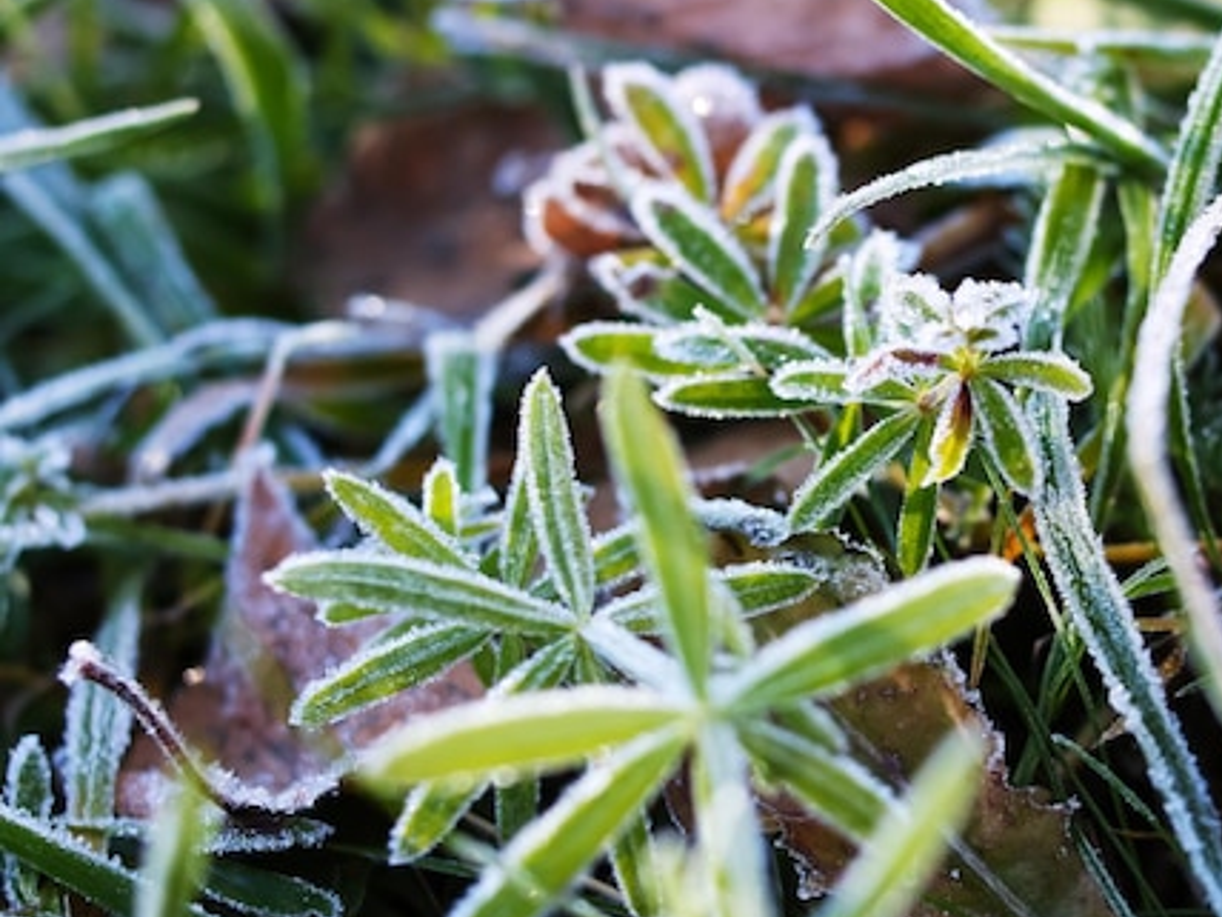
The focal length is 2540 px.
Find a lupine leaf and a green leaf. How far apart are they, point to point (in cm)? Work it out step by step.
Lupine leaf: at (660, 518), depth ≈ 17.1 cm
Green leaf: at (521, 735), depth ≈ 16.6 cm
Difference in the image plane ≈ 1.6 cm
Depth difference = 17.1 - 16.6 = 0.5 cm
Straight-line distance = √(difference in the image plane² + depth difference²) = √(1.6² + 0.5²) = 1.7 cm
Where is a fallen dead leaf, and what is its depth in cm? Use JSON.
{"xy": [272, 675], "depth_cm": 23.9}
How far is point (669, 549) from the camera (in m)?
0.172
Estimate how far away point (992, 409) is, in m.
0.205
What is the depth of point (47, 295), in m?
0.319
